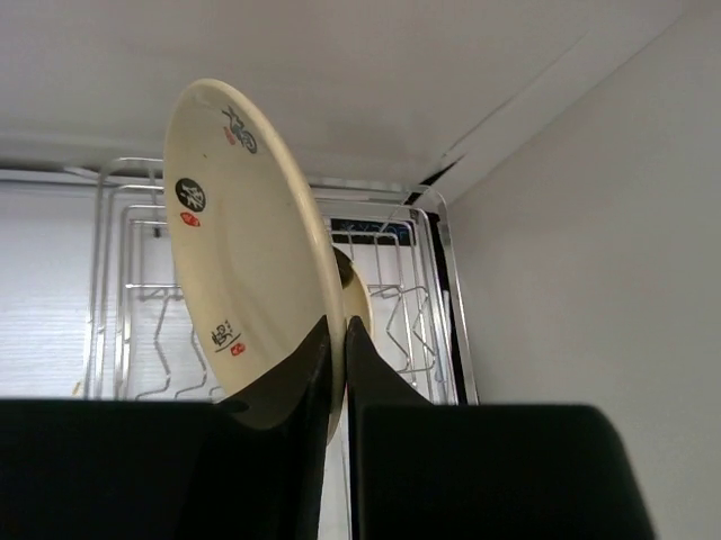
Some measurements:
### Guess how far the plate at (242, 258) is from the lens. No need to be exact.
202 millimetres.

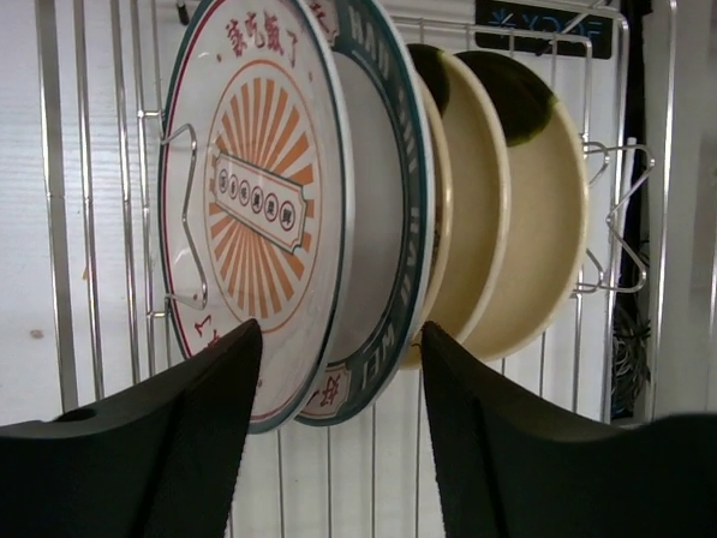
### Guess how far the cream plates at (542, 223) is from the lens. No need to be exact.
201 millimetres.

